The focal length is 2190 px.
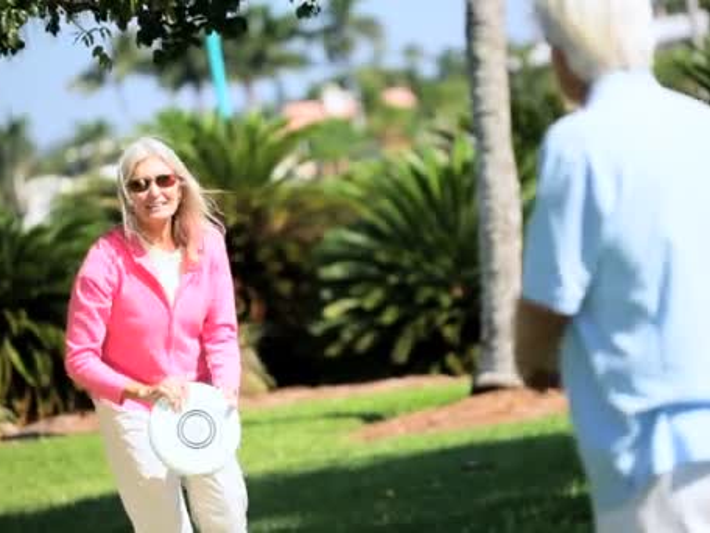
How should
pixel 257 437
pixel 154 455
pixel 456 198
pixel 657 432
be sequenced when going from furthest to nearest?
1. pixel 456 198
2. pixel 257 437
3. pixel 154 455
4. pixel 657 432

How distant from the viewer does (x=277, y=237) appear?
911 inches

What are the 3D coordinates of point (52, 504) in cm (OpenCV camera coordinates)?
(-182, 143, 1317)

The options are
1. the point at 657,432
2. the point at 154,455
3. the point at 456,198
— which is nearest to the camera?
the point at 657,432

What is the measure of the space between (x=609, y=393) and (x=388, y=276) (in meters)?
18.3

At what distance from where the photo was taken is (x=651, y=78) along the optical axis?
13.3 feet

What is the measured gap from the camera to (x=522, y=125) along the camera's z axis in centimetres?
2294

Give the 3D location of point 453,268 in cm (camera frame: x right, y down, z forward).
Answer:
(99, 2, 2193)

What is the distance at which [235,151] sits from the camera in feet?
75.1

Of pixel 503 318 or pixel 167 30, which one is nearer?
pixel 167 30

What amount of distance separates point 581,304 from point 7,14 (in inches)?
208

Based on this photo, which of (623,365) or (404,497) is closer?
(623,365)

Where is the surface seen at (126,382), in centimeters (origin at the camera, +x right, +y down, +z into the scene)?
(-75, 38, 719)

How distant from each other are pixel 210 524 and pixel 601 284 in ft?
12.0

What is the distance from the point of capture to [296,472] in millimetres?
13379

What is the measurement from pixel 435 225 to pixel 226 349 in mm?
14793

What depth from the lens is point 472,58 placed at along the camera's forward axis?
1679 centimetres

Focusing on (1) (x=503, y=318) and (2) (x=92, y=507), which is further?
(1) (x=503, y=318)

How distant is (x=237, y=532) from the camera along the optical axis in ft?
24.2

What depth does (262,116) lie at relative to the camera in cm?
2429

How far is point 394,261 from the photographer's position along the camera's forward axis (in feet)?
72.6

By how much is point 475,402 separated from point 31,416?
20.3 ft

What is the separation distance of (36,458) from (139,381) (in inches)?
358
